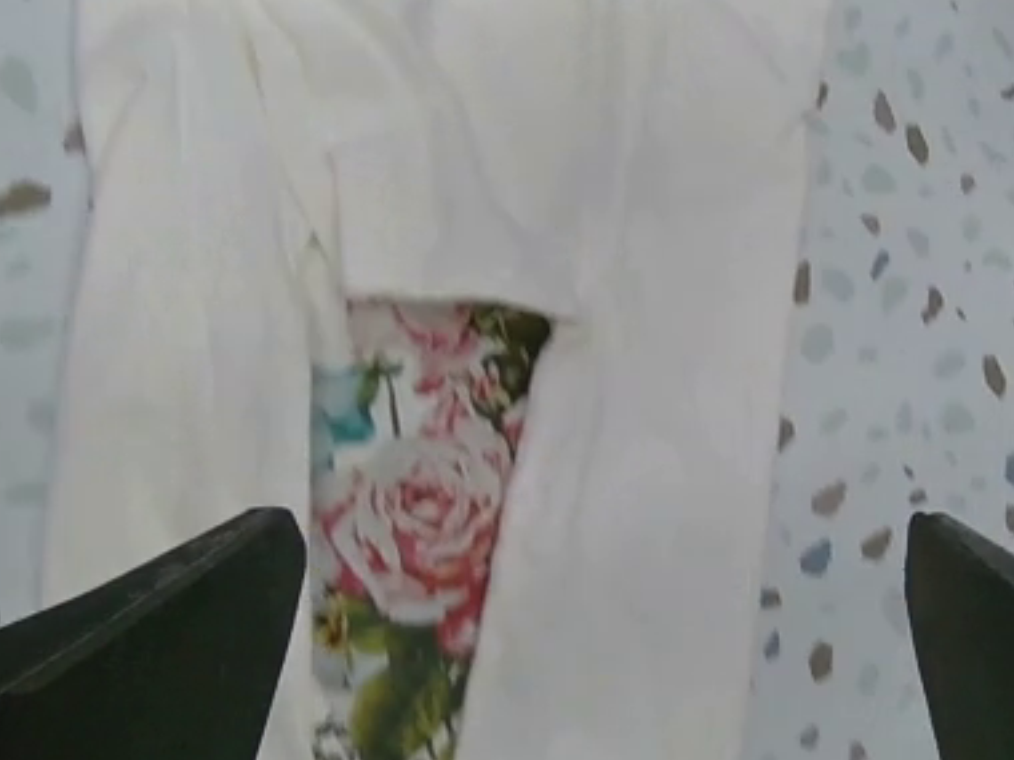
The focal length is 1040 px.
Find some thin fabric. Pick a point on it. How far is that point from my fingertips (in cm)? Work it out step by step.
Where the fingertips would meet: at (599, 535), depth ≈ 14.8 cm
Thin fabric: at (454, 9), depth ≈ 41.6 cm
Forward = object depth - fingertip depth = 41.6 - 14.8 = 26.8 cm
Right of the fingertips ≈ -7.3 cm
Down from the fingertips ≈ -16.7 cm
Total distance = √(forward² + right² + down²) = √(26.8² + (-7.3)² + (-16.7)²) = 32.4 cm
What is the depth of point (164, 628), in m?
0.105
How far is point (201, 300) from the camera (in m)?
0.356
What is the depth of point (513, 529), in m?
0.384
